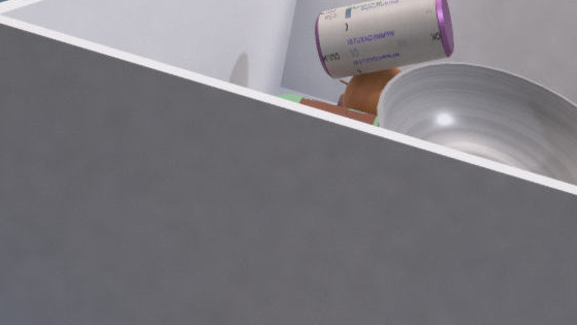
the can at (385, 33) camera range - 0.674 metres
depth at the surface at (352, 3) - 0.900 metres
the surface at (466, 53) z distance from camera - 0.882 metres
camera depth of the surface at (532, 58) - 0.861 metres
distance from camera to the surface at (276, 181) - 0.343 metres
